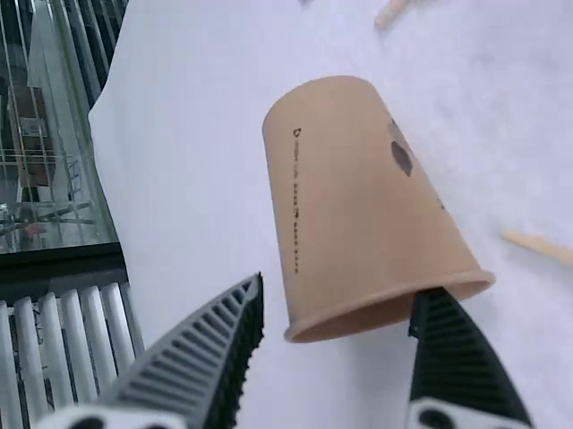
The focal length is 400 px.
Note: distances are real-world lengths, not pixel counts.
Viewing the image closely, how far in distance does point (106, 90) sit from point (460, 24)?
1.424 feet

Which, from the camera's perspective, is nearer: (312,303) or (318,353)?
(312,303)

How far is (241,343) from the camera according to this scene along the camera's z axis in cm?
10.3

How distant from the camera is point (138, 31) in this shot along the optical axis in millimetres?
391

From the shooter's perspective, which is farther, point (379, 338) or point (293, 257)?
point (379, 338)

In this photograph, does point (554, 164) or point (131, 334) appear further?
point (131, 334)

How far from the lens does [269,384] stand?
0.856 ft

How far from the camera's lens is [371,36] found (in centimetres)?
18.2

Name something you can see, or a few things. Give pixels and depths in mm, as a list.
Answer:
- tan paper cup [358, 197]: 117 mm

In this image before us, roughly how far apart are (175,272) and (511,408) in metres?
0.320

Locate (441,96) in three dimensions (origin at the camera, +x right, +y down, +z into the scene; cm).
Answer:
(6.1, -4.6, 15.8)

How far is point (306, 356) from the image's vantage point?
231 mm

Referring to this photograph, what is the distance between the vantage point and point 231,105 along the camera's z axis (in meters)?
0.275

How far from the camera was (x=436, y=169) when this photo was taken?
0.532 feet

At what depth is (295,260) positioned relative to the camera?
0.407ft

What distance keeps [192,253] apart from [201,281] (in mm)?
26

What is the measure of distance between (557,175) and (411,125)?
0.190 ft

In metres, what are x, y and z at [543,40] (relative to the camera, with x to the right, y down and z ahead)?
(0.083, -0.056, 0.130)
